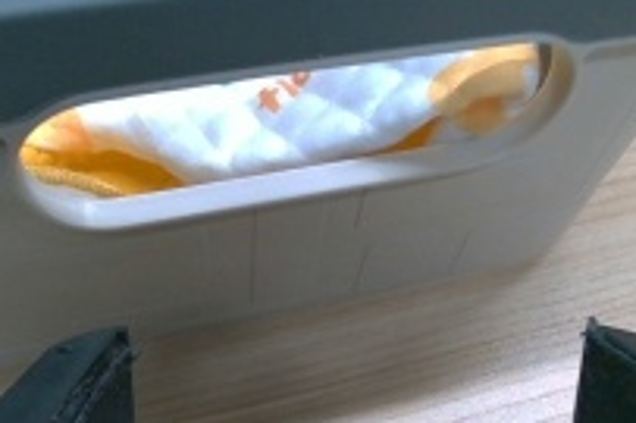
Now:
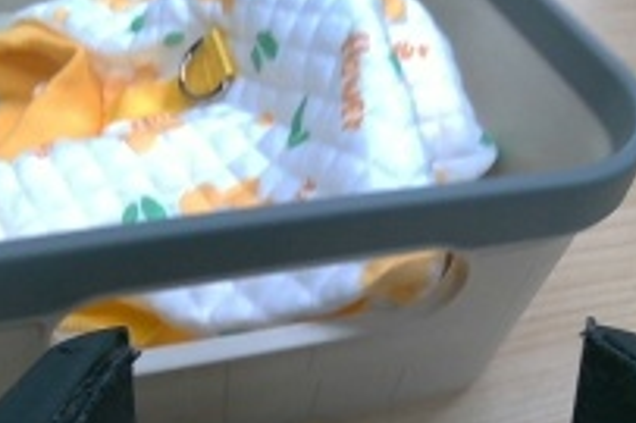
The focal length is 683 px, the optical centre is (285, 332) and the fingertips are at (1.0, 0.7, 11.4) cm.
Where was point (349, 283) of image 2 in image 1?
[414, 101]
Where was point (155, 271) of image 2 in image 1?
[148, 60]
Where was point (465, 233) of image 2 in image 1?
[575, 16]
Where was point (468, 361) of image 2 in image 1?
[545, 224]
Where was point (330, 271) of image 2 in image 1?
[390, 81]
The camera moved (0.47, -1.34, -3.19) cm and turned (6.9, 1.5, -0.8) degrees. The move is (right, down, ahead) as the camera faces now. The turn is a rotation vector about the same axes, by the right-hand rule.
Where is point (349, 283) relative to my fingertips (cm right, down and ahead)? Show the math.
In image 1: (414, 101)
Lens distortion: small
With the camera's turn undone = (414, 101) rotated by (-6.9, -1.5, 0.8) degrees = (394, 192)
Shift in y = 192 - 283 = -91 px
Pixels from centre = 192 - 332 = -140 px
Depth = (focal length * move down - pixels from centre * move ahead) / shift = (683 * (-1.34) - (-140) * (-3.19)) / (-91) = (-915.22 - 446.6) / (-91) = -1361.82 / (-91) = 15.0 cm
Right of the camera = (x - centre x) * depth / focal length = (349 - 285) * 15.0 / 683 = 1.4 cm
Down from the camera = (y - centre y) * depth / focal length = (283 - 332) * 15.0 / 683 = -1.1 cm
Offset = (right, down, depth) - fingertips = (1.4, -1.1, 15.0) - (1.0, 0.7, 11.4) = (0.4, -1.8, 3.6) cm
Between the fingers? no
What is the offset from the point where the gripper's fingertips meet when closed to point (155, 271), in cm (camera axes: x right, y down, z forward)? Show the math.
In image 1: (148, 60)
Lens distortion: small
With the camera's turn undone = (148, 60) rotated by (-6.9, -1.5, 0.8) degrees = (138, 148)
Shift in y = 148 - 271 = -123 px
Pixels from centre = 148 - 332 = -184 px
Depth = (focal length * move down - pixels from centre * move ahead) / shift = (683 * (-1.34) - (-184) * (-3.19)) / (-123) = (-915.22 - 586.96) / (-123) = -1502.18 / (-123) = 12.2 cm
Right of the camera = (x - centre x) * depth / focal length = (155 - 285) * 12.2 / 683 = -2.3 cm
Down from the camera = (y - centre y) * depth / focal length = (271 - 332) * 12.2 / 683 = -1.1 cm
Offset = (right, down, depth) - fingertips = (-2.3, -1.1, 12.2) - (1.0, 0.7, 11.4) = (-3.3, -1.8, 0.8) cm
Between the fingers? maybe
